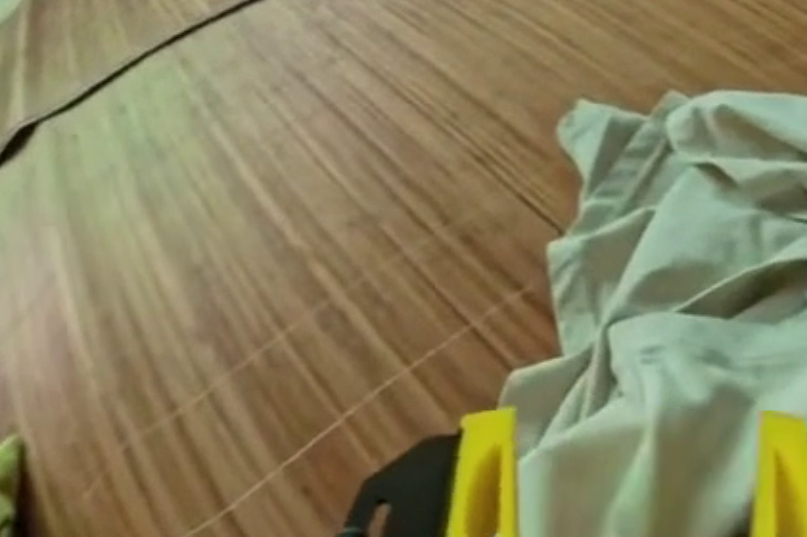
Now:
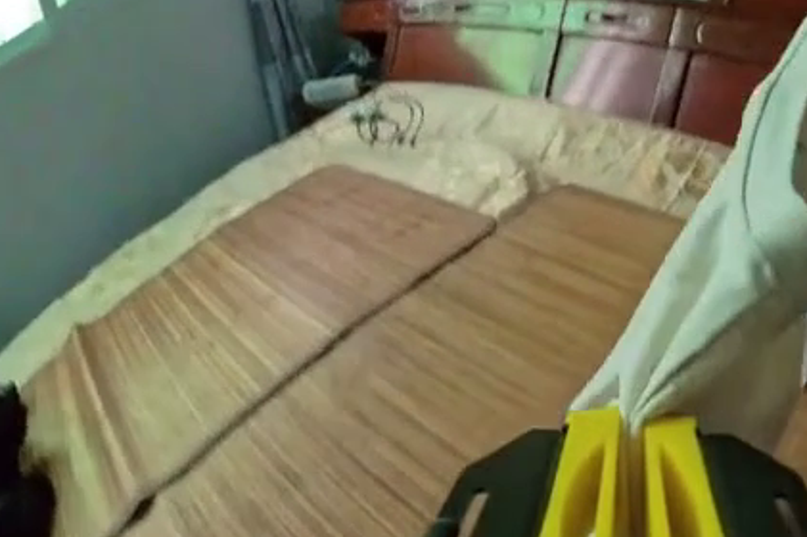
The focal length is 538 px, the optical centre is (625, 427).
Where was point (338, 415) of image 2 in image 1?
[304, 35]
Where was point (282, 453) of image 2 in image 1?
[212, 76]
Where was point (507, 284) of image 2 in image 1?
out of view
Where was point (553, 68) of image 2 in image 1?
out of view
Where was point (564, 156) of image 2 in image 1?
out of view
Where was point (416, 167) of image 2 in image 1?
out of view
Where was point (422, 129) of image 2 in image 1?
out of view
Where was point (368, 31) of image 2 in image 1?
out of view
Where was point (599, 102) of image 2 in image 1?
out of view
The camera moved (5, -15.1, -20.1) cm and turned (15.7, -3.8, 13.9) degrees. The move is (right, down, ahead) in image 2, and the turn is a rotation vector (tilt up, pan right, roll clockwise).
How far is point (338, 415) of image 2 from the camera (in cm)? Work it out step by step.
Same point in image 1: (304, 35)
Lens distortion: too large to triangulate
Estimated depth ≈ 65.3 cm
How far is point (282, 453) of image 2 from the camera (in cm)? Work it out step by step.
Same point in image 1: (212, 76)
Lens distortion: too large to triangulate
Estimated depth ≈ 61.3 cm
